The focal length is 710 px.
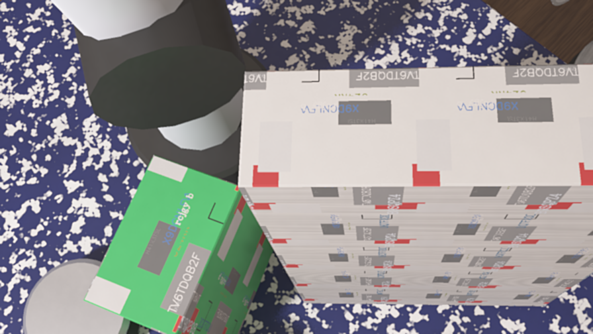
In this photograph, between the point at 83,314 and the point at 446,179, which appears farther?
the point at 83,314

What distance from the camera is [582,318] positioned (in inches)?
20.85

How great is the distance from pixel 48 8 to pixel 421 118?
503 millimetres

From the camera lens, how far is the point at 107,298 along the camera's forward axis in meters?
0.41

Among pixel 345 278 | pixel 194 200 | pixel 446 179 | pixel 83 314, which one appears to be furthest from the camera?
pixel 83 314

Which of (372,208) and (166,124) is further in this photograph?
(166,124)

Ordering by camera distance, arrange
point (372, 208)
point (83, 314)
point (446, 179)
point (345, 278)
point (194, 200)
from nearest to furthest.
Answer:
point (446, 179) → point (372, 208) → point (194, 200) → point (345, 278) → point (83, 314)

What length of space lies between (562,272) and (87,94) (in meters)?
0.43

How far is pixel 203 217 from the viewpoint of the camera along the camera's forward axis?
421 mm

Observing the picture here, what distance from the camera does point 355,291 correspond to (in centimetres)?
49.6

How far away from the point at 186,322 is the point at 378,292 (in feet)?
0.49

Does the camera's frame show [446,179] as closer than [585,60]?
Yes

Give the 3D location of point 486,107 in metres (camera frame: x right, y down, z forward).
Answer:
(0.075, -0.024, 0.279)

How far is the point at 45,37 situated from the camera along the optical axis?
66.2 centimetres

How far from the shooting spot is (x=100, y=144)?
61.9cm

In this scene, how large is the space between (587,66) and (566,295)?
30.4cm

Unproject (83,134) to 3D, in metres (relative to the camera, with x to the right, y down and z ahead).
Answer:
(-0.188, -0.029, 0.624)

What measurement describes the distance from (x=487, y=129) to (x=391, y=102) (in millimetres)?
39

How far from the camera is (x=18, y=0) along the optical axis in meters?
0.68

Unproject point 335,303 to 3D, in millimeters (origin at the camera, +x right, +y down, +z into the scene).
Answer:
(31, 106, 549)

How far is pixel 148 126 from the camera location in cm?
47.1

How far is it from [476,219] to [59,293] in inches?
13.94

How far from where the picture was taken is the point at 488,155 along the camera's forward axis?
0.894 feet
